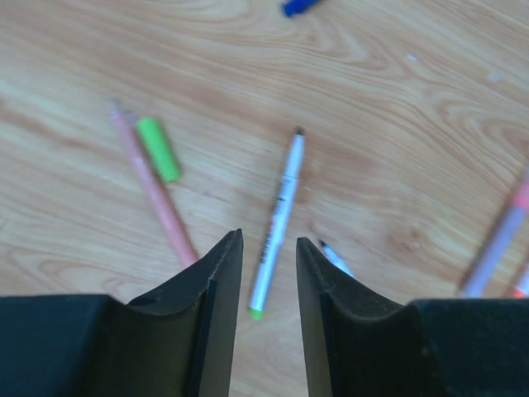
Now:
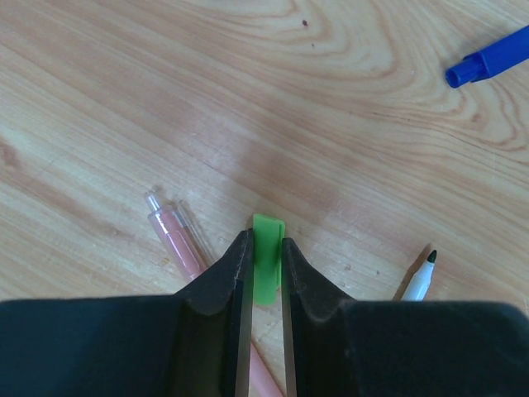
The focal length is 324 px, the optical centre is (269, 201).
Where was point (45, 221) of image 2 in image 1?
[23, 142]
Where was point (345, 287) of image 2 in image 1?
[246, 164]
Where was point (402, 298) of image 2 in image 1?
[287, 166]
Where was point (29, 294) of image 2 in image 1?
[14, 200]
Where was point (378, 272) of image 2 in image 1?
[264, 149]
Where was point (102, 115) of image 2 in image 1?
[60, 62]
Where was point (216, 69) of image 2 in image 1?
[134, 24]
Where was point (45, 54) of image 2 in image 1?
[15, 24]
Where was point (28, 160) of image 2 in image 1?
[8, 98]
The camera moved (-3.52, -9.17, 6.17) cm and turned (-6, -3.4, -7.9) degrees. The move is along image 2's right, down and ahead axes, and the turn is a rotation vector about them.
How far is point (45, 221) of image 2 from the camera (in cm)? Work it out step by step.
Match in image 1: (23, 142)
Lens distortion: small
Without the rotation = (23, 142) rotated by (6, 3.4, 7.9) degrees = (58, 78)
Parallax in y = 78 - 221 = -143 px
Pixels from centre = 78 - 201 = -123 px
Depth = (focal length * move down - pixels from centre * move ahead) / parallax = (324 * (-9.17) - (-123) * 6.17) / (-143) = (-2971.08 - (-758.91)) / (-143) = -2212.17 / (-143) = 15.5 cm
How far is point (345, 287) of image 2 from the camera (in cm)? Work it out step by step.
Match in image 1: (246, 164)
Lens distortion: small
Without the rotation = (246, 164) rotated by (6, 3.4, 7.9) degrees = (273, 128)
Parallax in y = 128 - 287 = -159 px
Pixels from centre = 128 - 201 = -73 px
Depth = (focal length * move down - pixels from centre * move ahead) / parallax = (324 * (-9.17) - (-73) * 6.17) / (-159) = (-2971.08 - (-450.41)) / (-159) = -2520.67 / (-159) = 15.9 cm
